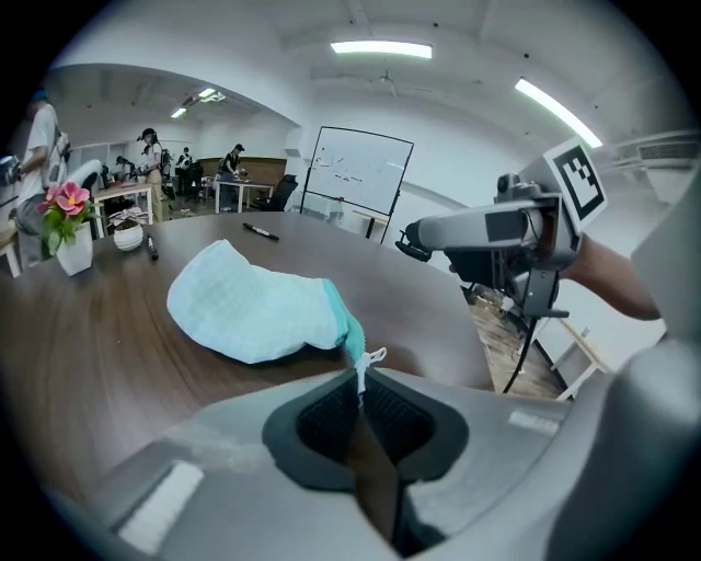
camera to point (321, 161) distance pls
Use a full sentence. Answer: The distance from the camera to point (321, 161) is 1.75 m.
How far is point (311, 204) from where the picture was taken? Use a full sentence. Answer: From the viewpoint of this photo, point (311, 204) is 2.68 m away.
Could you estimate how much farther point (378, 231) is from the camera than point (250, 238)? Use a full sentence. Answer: Point (378, 231) is farther from the camera than point (250, 238) by 2.62 m.
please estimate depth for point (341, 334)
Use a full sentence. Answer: As far as I can tell, point (341, 334) is 0.16 m from the camera.
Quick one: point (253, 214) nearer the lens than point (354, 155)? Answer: Yes
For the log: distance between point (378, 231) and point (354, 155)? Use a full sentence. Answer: The straight-line distance between point (378, 231) and point (354, 155) is 1.49 m.
